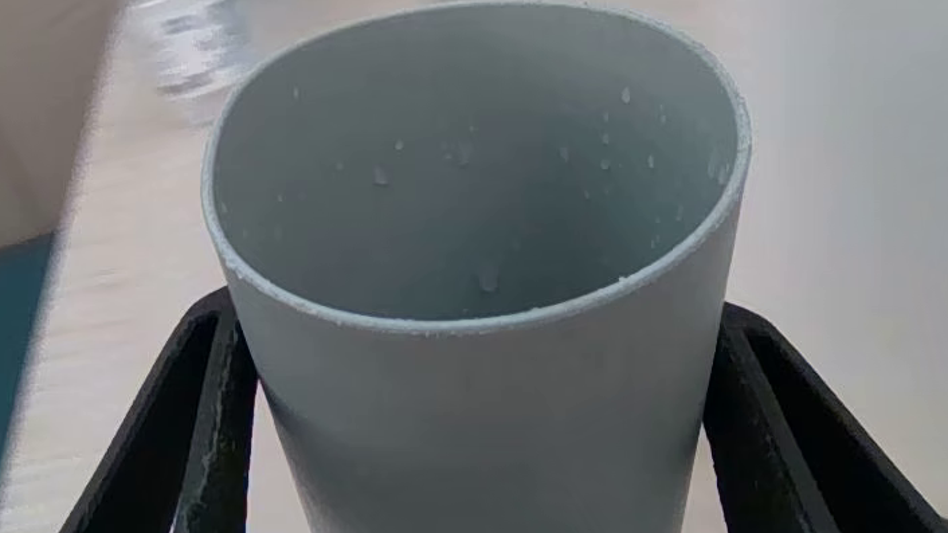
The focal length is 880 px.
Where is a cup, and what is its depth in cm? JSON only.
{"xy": [476, 461], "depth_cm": 9.2}
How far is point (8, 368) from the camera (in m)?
0.962
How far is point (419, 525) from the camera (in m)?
0.103
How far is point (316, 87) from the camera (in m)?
0.123
